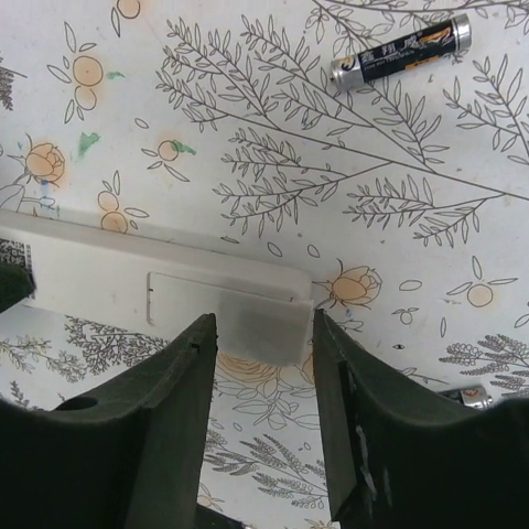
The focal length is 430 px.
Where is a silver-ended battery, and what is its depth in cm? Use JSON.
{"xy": [445, 38], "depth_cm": 12.9}
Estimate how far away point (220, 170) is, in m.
0.168
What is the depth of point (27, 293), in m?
0.179
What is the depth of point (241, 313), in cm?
16.2
